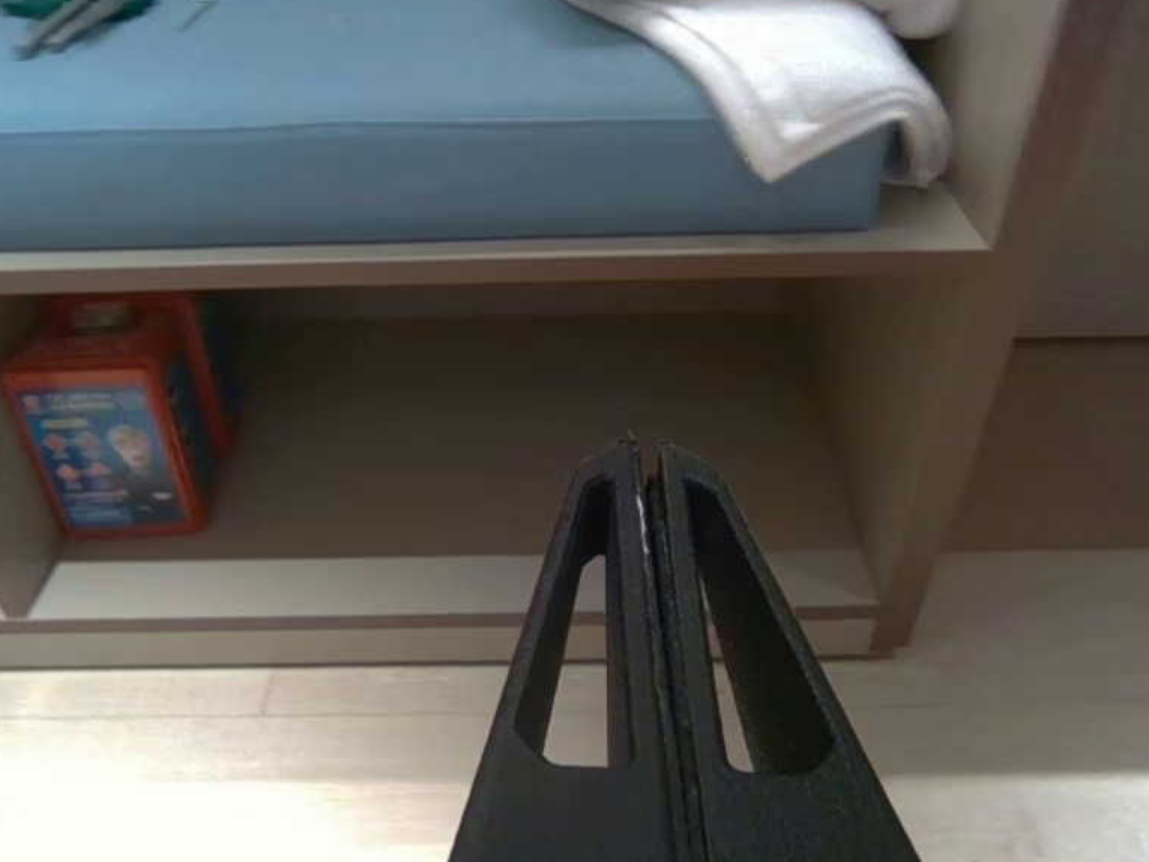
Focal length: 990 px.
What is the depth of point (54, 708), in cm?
91.3
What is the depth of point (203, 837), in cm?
81.7
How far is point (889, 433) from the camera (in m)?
0.850
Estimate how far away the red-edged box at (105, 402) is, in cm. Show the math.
Actual span: about 20.0 cm
Opposite edges: (85, 331), (142, 535)
Apparent span = sqrt((142 - 85)^2 + (535 - 331)^2) = 212 px
Depth = focal length * actual span / apparent span = 990 * 20.0 / 212 = 93.4 cm
